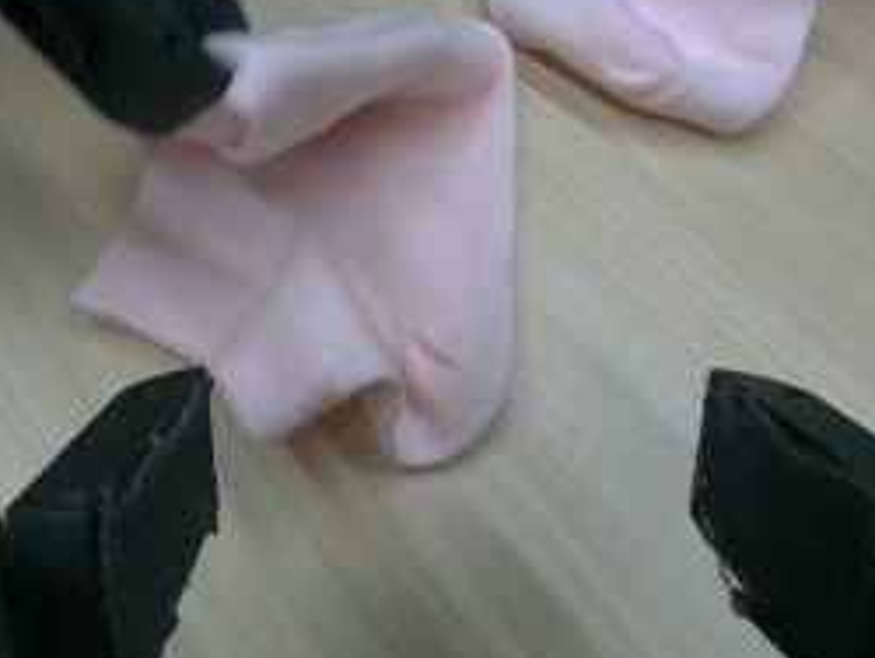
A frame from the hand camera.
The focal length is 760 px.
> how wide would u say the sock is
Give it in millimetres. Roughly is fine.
85
